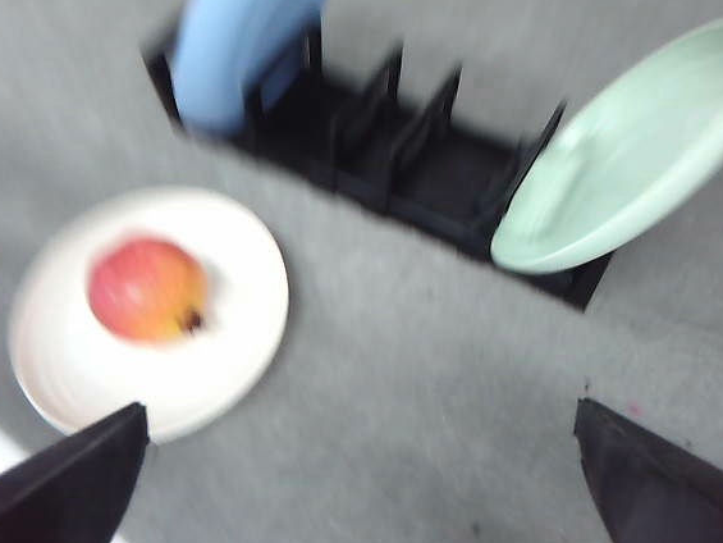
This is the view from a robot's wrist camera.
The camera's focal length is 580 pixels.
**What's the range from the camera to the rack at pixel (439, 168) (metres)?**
The camera is 0.501 metres from the rack at pixel (439, 168).

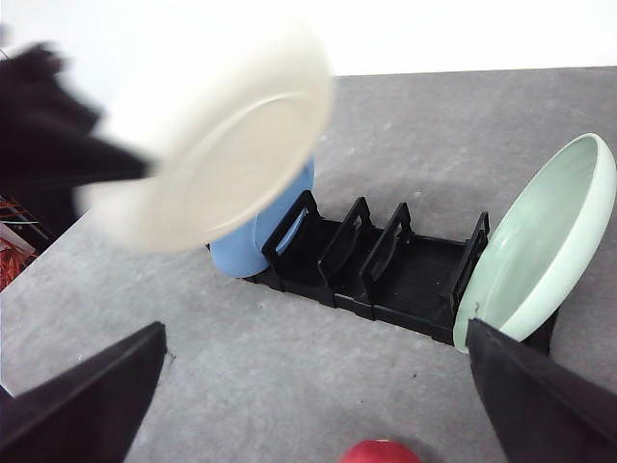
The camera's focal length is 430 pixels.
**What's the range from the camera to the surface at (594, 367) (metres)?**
The camera is 0.368 metres from the surface at (594, 367).

